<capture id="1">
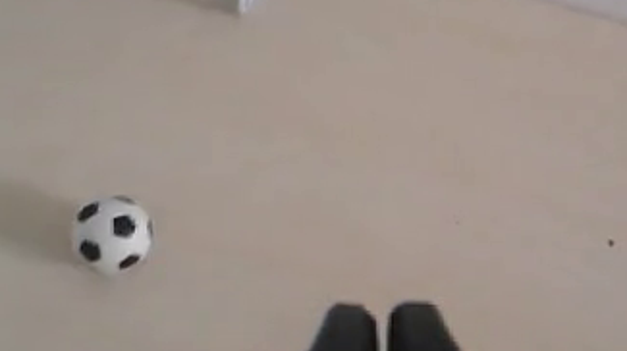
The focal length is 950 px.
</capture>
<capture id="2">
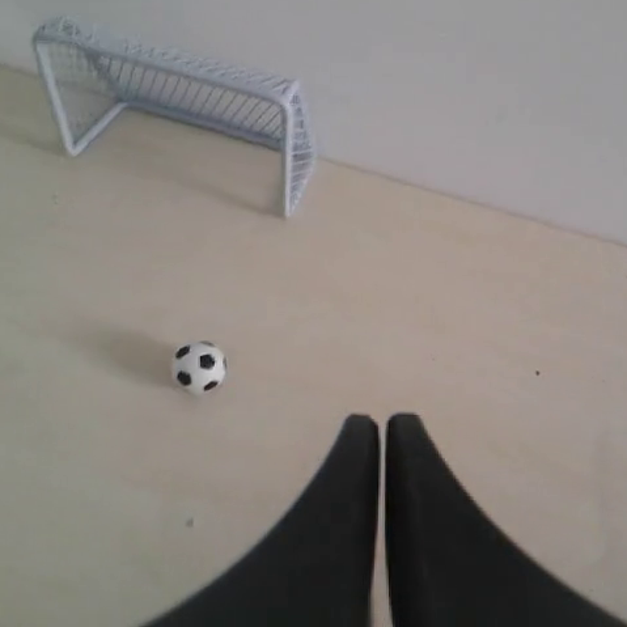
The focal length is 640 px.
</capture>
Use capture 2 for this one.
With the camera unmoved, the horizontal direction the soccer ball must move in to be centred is right.
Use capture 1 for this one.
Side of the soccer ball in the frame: left.
